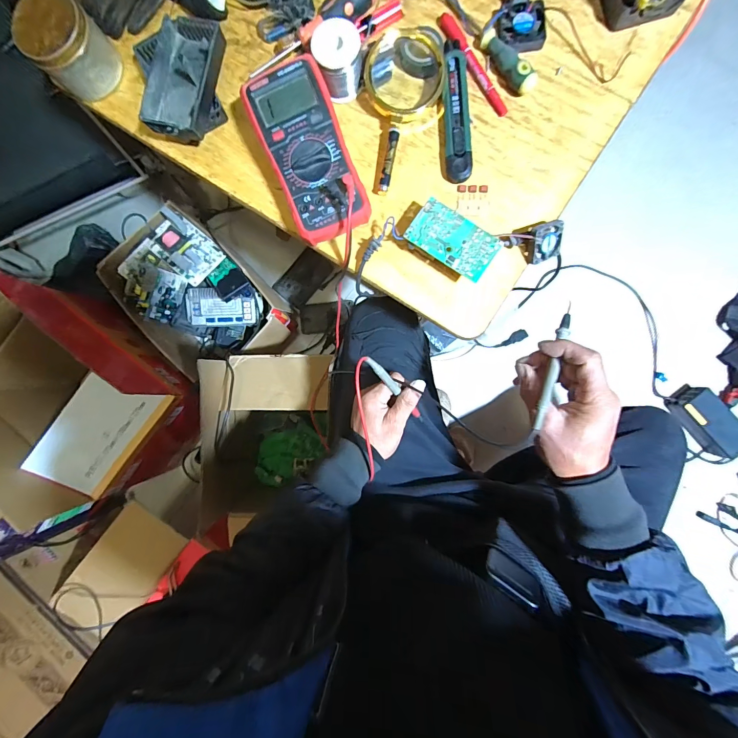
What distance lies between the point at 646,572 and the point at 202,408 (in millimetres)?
610

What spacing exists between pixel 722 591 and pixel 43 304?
1.687 metres

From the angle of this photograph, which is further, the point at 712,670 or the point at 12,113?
the point at 12,113

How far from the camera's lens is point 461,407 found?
108.9cm

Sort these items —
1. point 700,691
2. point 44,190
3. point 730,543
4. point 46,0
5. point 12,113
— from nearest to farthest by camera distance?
point 700,691 → point 46,0 → point 12,113 → point 44,190 → point 730,543

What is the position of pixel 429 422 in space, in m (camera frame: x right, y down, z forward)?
(0.092, 0.081, 0.531)

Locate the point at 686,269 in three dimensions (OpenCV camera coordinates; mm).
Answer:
(910, -286, 1003)

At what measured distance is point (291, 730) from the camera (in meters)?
0.185

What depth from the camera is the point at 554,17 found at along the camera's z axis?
0.397m

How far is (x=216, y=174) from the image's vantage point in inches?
17.22

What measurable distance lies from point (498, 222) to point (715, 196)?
0.963 m

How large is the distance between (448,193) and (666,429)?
53.1cm

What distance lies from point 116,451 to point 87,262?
595 mm

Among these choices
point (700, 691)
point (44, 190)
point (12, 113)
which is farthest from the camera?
point (44, 190)

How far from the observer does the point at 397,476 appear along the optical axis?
0.505 m

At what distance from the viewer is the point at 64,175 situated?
28.45 inches

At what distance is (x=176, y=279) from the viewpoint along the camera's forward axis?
2.633 ft

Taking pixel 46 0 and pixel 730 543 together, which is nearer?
pixel 46 0

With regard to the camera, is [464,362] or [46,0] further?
[464,362]

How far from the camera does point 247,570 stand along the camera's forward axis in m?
0.342

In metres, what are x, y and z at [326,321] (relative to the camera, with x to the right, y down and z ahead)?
(-0.113, -0.127, 0.938)

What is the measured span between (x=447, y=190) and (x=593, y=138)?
172 mm

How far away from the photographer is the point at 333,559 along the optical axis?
33.7 cm
